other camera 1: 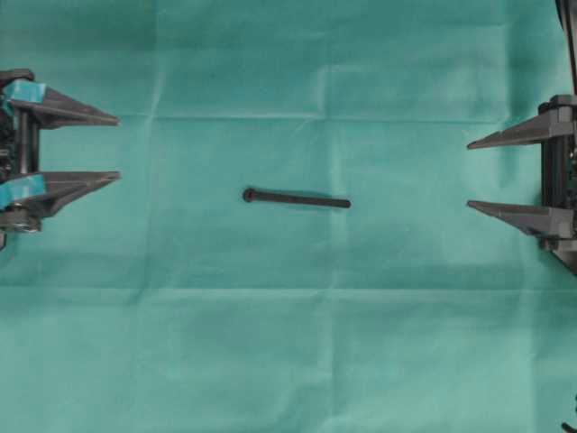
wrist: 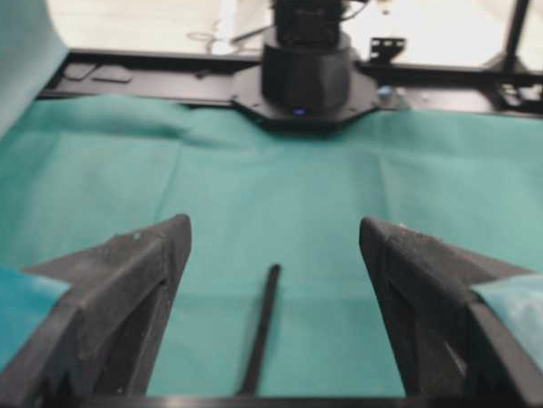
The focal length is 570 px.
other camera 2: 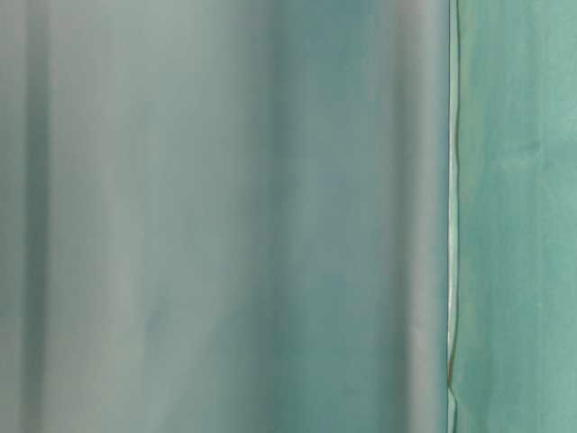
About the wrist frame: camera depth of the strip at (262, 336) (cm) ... 46.0
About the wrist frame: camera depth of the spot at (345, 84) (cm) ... 78.3
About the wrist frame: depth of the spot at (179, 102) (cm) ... 80.0
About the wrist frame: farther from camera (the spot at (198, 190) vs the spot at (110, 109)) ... spot at (110, 109)
